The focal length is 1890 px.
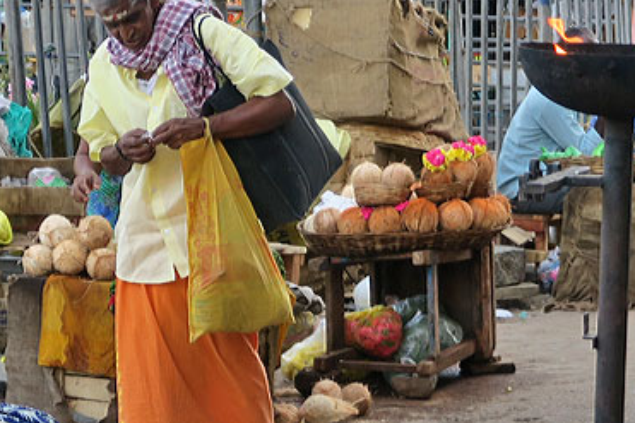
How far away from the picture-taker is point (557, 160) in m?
11.2

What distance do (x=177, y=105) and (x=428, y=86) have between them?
4346 mm

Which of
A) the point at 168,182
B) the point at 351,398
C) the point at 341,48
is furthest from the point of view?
the point at 341,48

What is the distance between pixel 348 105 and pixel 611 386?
5853mm

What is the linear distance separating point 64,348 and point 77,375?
0.42 ft

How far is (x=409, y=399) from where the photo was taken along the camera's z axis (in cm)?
875

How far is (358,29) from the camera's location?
1010 centimetres

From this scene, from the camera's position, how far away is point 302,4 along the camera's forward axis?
10.2 metres

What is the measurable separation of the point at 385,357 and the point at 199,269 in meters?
2.81

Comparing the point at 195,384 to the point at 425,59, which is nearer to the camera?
the point at 195,384

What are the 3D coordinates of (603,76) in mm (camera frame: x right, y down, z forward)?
(654, -309, 4320)

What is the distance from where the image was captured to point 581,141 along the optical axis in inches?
460

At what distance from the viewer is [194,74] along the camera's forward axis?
6264 millimetres

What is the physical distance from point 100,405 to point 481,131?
5.45 meters

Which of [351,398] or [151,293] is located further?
[351,398]

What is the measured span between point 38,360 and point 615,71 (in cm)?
360

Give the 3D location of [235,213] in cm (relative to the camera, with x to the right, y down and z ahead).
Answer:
(-27, 1, 624)

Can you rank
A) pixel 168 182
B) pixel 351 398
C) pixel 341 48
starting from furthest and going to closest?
pixel 341 48
pixel 351 398
pixel 168 182

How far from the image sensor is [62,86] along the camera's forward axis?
9.94 metres

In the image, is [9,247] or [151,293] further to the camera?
[9,247]

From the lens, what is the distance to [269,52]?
6.60 meters

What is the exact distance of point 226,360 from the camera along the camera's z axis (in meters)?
6.35

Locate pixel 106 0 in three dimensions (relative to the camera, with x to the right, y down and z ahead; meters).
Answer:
(-0.68, -0.68, 6.06)
